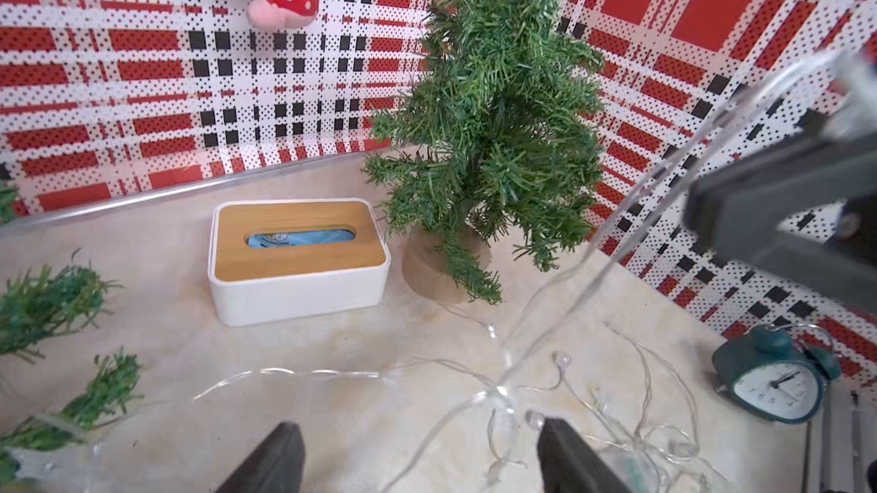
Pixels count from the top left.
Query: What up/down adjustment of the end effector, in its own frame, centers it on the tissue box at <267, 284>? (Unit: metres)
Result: Down 0.105 m
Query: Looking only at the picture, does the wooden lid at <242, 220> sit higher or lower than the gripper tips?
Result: Higher
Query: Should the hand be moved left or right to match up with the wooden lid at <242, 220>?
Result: Left
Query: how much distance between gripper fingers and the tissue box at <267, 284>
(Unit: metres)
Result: 0.289 m
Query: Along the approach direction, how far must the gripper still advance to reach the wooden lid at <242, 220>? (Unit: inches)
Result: 11.7 in
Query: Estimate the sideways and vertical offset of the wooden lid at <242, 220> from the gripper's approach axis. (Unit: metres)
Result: Left 0.194 m, then down 0.074 m
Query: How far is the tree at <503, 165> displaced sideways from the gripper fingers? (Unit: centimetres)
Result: Right 6.8 cm
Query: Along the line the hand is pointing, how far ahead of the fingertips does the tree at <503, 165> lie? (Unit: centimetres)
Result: 21.8 cm
